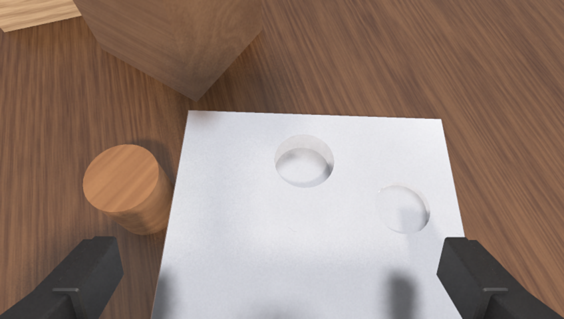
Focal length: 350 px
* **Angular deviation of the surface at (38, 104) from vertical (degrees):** 90
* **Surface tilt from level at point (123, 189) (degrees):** 0
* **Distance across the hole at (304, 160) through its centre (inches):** 1.1
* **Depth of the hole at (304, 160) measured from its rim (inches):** 0.5
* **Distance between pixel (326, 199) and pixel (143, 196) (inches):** 2.9
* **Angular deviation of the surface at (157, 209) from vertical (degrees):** 0
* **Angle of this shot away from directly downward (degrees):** 27
